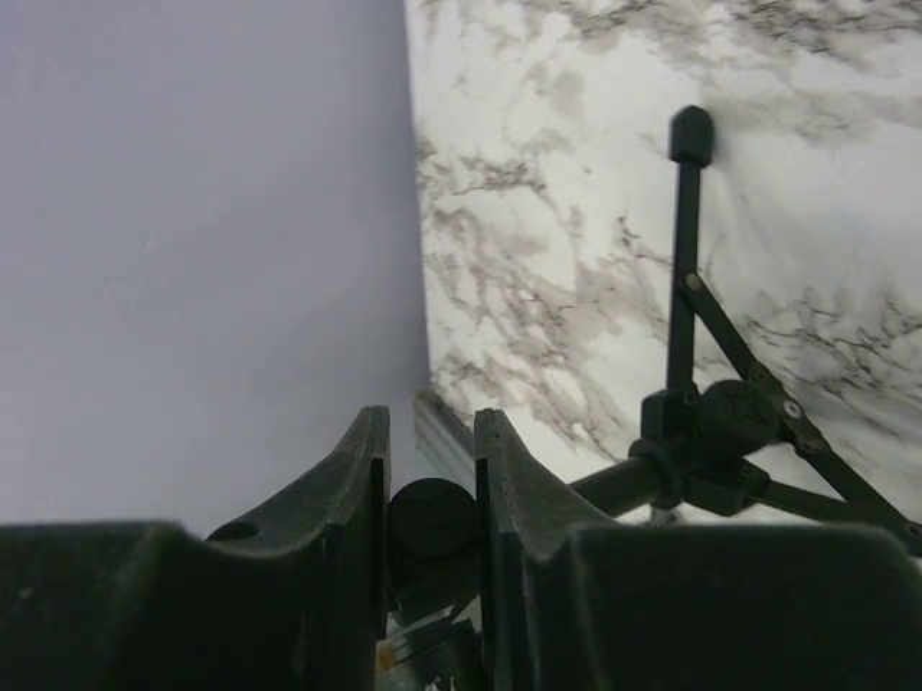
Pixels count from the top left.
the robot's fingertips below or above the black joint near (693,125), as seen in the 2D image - below
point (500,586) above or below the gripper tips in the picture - below
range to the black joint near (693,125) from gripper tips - 14.4 centimeters
